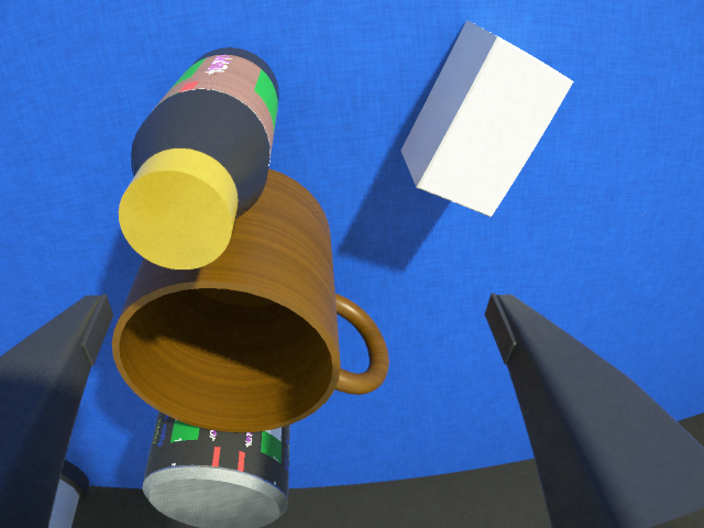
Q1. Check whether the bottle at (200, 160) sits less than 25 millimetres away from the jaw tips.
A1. no

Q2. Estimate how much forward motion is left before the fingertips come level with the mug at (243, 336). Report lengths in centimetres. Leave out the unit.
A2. 10.1

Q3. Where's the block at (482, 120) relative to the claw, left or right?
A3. right

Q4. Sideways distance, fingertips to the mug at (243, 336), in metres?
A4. 0.031 to the left

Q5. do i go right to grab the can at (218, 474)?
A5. no

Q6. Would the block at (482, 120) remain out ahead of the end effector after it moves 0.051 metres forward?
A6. yes

